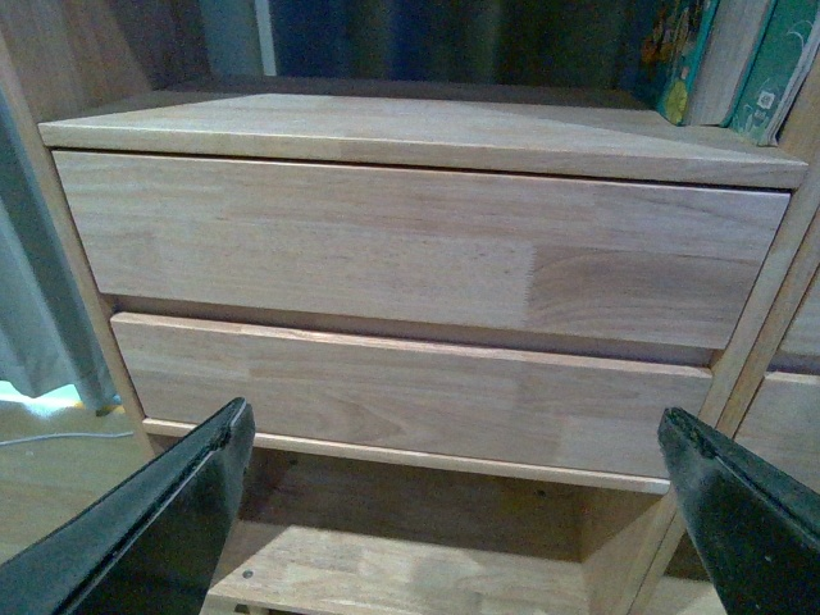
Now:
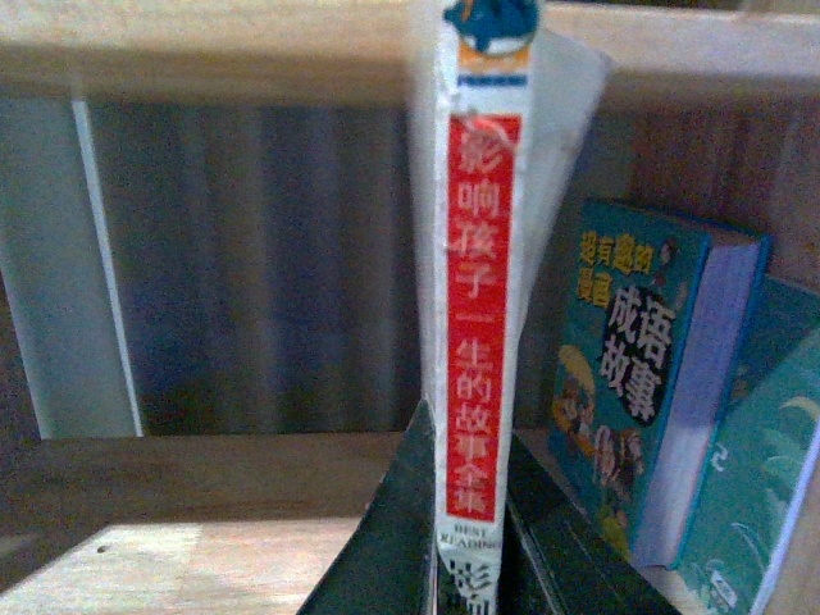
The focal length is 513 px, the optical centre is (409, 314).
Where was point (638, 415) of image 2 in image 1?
out of view
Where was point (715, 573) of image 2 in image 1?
[762, 93]
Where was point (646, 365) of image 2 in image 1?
out of view
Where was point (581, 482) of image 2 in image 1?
[656, 87]
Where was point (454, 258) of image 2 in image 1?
moved
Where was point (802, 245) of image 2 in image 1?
out of view
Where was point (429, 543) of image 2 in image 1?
on the gripper
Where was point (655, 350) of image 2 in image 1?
out of view
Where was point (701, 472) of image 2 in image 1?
[770, 2]
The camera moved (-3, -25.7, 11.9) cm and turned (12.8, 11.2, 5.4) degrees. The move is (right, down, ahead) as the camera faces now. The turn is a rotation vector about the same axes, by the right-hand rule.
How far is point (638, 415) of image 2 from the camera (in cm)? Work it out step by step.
Same point in image 1: out of view, so can't triangulate
Depth by eye ≈ 33.9 cm
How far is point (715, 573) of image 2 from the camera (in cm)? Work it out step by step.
Same point in image 1: (762, 93)
Lens distortion: small
Corrected for the turn = (762, 93) rotated by (-12.8, -11.2, -5.4) degrees = (600, 211)
Shift in y = 211 − 573 = -362 px
Pixels from centre = 211 − 314 = -103 px
Depth = (focal length × move down − pixels from centre × move ahead) / shift = (513 × (-25.7) − (-103) × 11.9) / (-362) = (-13184.1 − (-1225.7)) / (-362) = -11958.4 / (-362) = 33.0 cm
